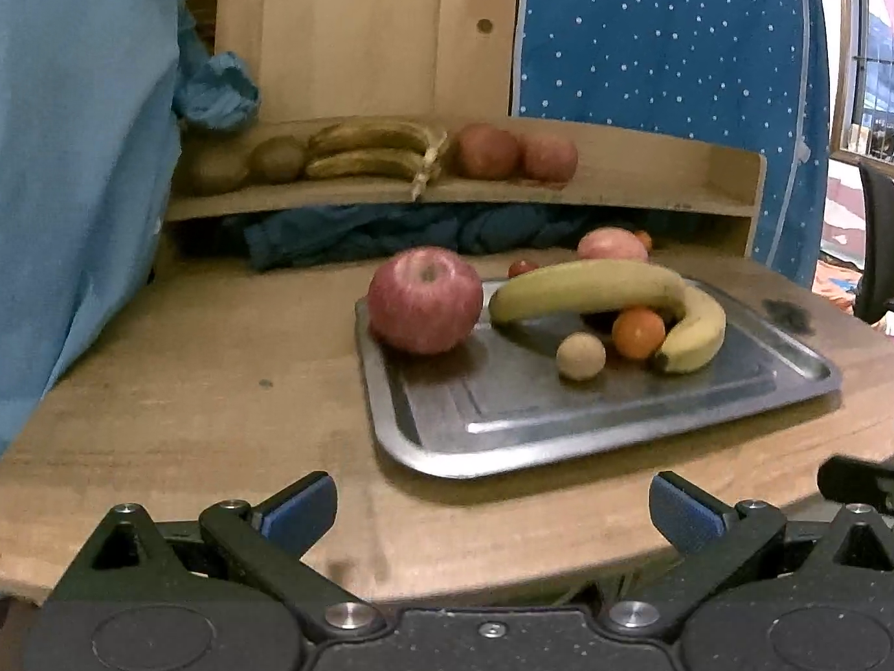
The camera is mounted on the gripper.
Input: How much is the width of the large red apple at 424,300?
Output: 6.5 cm.
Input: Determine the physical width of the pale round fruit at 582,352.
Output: 2.7 cm.
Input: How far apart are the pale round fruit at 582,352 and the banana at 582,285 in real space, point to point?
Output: 4.6 cm.
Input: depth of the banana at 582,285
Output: 28.4 cm.
